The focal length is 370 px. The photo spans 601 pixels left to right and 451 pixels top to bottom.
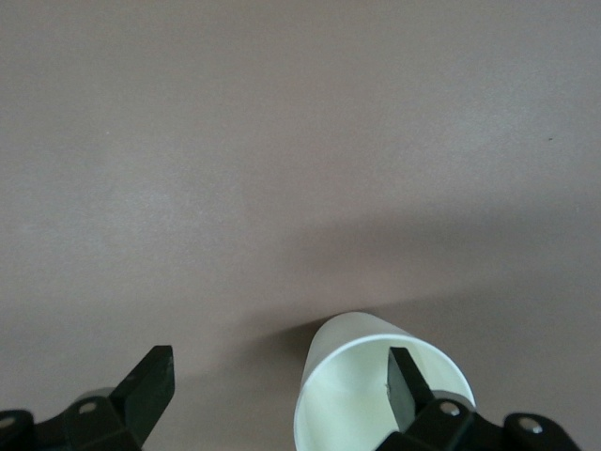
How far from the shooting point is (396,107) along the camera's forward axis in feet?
0.76

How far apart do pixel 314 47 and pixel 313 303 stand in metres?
0.16

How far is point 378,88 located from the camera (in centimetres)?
23.2

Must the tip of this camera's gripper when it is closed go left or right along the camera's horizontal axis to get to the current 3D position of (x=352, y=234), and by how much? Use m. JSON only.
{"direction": "right", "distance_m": 0.042}

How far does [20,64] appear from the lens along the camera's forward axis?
0.23m

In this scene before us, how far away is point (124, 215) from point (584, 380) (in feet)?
1.04

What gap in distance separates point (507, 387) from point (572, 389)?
0.04 metres

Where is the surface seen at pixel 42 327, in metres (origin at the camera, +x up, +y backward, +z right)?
(-0.062, -0.230, -0.166)

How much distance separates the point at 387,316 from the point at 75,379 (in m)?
0.20

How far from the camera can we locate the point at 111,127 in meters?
0.23

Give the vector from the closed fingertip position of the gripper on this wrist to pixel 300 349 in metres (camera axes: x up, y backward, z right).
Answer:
(-0.015, -0.069, 0.009)

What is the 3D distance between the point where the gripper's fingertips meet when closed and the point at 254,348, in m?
0.07

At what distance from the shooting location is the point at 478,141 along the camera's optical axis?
233mm

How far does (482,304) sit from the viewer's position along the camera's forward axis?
0.771ft

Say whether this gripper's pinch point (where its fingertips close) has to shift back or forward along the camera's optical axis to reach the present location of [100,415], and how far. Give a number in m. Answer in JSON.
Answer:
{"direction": "back", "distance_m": 0.063}

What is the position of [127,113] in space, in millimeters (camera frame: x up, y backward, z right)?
(74, -229, -111)

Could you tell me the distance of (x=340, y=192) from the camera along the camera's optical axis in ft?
0.76

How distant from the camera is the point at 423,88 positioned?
0.23 metres

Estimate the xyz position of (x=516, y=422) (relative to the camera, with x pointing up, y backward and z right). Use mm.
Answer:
(-51, -96, 56)

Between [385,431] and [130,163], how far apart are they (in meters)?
0.22

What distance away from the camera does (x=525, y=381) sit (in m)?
0.24

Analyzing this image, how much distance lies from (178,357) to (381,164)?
0.586 feet
